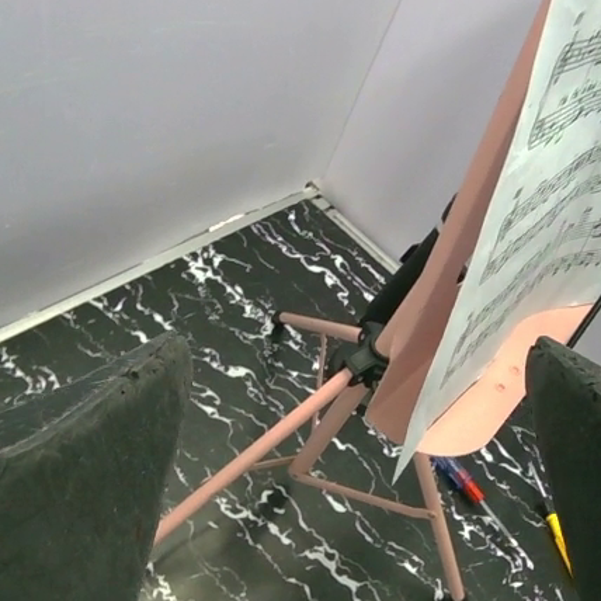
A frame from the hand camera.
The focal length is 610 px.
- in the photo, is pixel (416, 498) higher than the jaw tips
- no
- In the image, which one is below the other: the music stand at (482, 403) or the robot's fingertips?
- the music stand at (482, 403)
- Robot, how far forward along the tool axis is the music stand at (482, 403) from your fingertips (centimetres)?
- 2.4 centimetres
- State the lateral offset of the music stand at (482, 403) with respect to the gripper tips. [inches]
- right 1.8 inches
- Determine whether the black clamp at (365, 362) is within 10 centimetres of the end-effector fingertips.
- no
